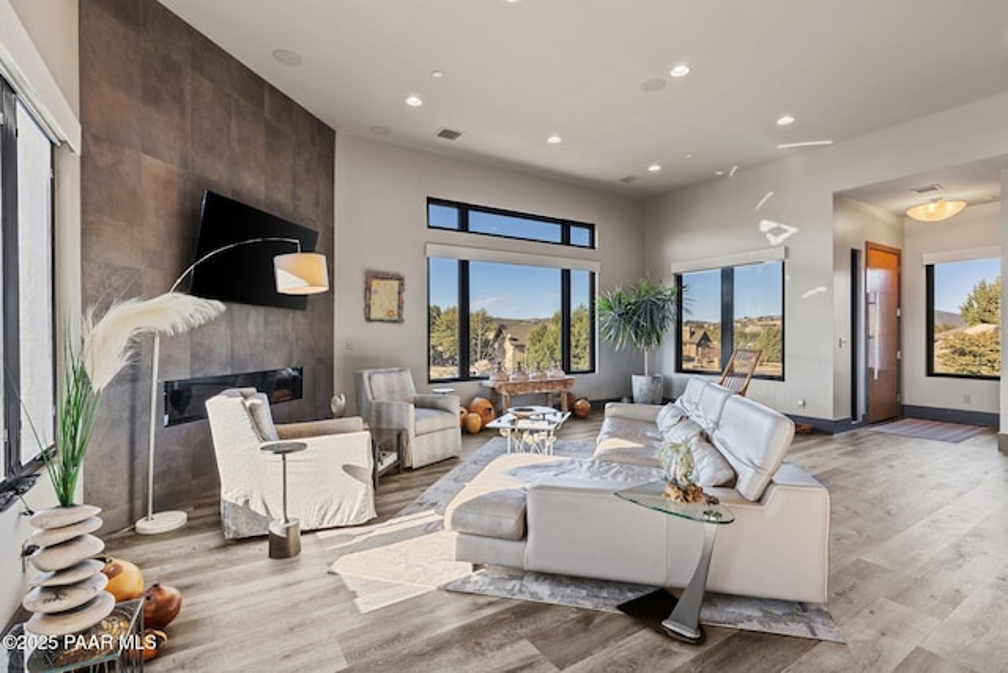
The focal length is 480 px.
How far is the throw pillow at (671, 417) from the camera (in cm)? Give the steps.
Edges: (656, 426), (681, 408)
Real size ≈ 26.1 cm
Apparent size = √((681 − 656)² + (426 − 408)²) = 31 px
Distance from the camera = focal length × real size ÷ apparent size = 480 × 26.1 ÷ 31 = 404.1 cm
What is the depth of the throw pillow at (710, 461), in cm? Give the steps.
Edges: (703, 438), (703, 487)
Real size ≈ 26.1 cm
Apparent size = 487 − 438 = 49 px
Distance from the camera = focal length × real size ÷ apparent size = 480 × 26.1 ÷ 49 = 255.7 cm
